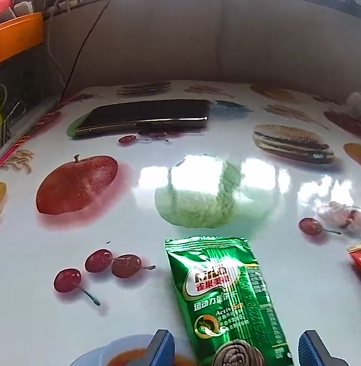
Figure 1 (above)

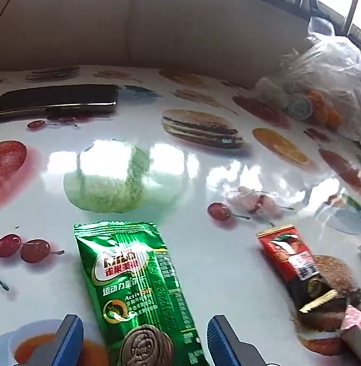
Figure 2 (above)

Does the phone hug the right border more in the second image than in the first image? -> no
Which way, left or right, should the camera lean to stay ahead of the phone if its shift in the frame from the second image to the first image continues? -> right
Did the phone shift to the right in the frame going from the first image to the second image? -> no
